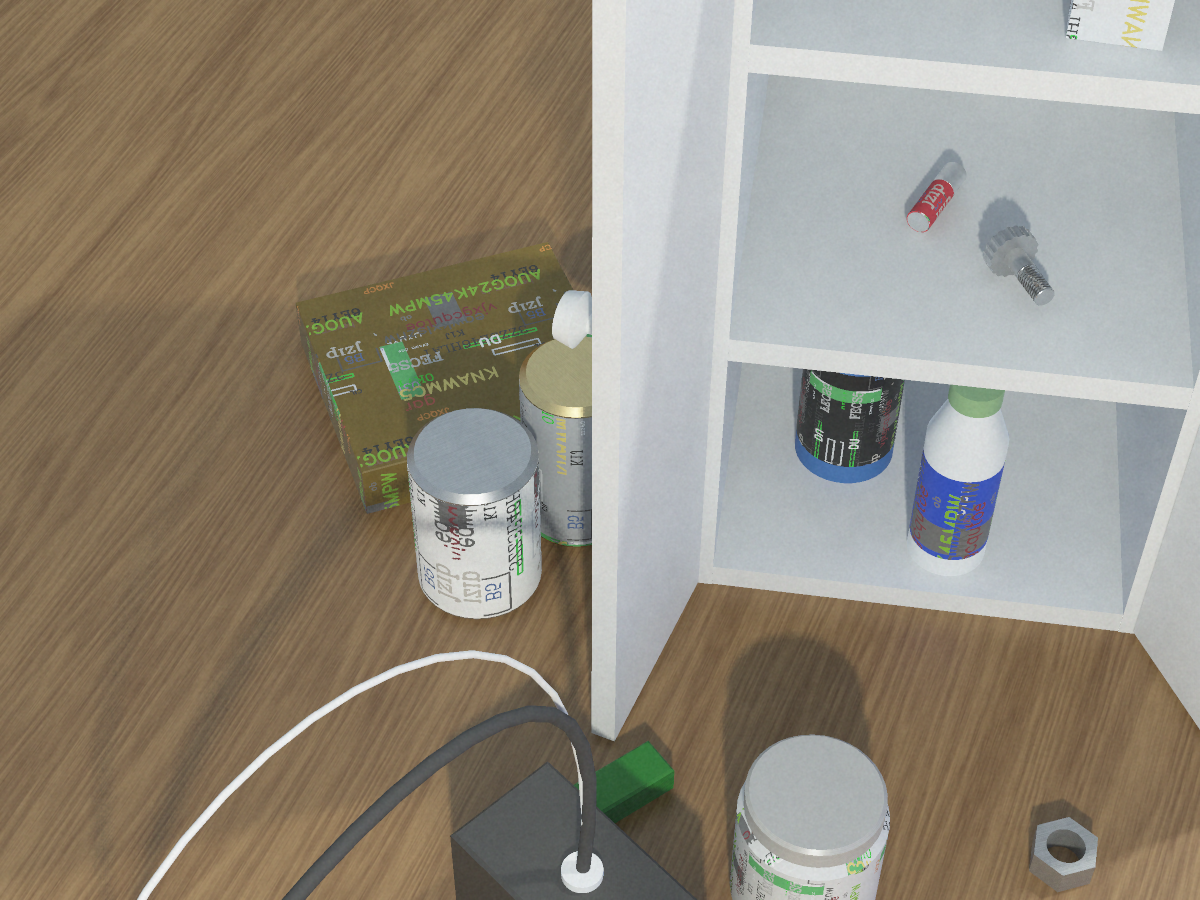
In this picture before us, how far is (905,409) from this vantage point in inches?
50.88

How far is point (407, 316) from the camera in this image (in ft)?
4.316

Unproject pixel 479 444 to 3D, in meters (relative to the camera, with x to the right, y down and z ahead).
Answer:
(-0.068, -0.003, 1.141)

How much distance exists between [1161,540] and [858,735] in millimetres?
201

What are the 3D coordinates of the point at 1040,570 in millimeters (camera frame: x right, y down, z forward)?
(261, 71, 1203)

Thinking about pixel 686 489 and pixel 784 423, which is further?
pixel 784 423

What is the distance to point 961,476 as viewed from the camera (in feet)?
3.726

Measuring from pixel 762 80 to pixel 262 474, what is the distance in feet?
1.319

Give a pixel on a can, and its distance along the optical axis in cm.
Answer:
[476, 512], 112.1 cm

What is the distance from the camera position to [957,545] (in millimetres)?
1179

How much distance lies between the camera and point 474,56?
156.9 cm

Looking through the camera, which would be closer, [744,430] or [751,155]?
[751,155]

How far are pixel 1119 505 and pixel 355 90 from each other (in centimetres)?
66.2

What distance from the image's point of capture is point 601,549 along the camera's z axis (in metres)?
1.017

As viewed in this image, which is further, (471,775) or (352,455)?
(352,455)

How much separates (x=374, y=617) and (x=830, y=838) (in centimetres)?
33.6

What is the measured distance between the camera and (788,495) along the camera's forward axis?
1.242 metres

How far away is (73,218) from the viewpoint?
143.8cm

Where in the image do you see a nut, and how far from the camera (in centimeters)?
(1067, 839), 108.6 centimeters
